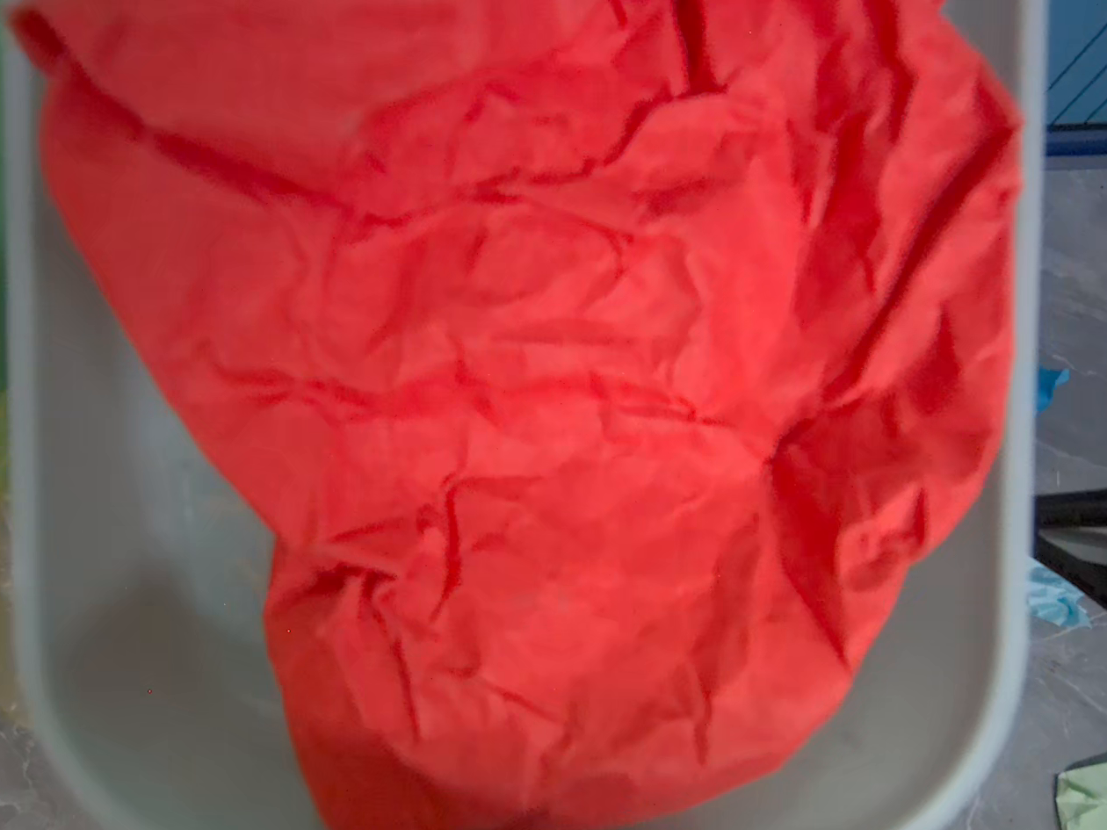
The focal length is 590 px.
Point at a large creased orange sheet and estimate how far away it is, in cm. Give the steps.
Position in the image: (553, 259)
Endpoints: (176, 408), (1002, 408)
Span in the image = 1002 - 176 = 826 px
Actual span ≈ 9.9 cm
Distance = focal length · actual span / span in the image = 590 · 9.9 / 826 = 7.1 cm
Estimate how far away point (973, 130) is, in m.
0.068
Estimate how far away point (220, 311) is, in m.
0.075
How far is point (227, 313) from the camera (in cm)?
7.5
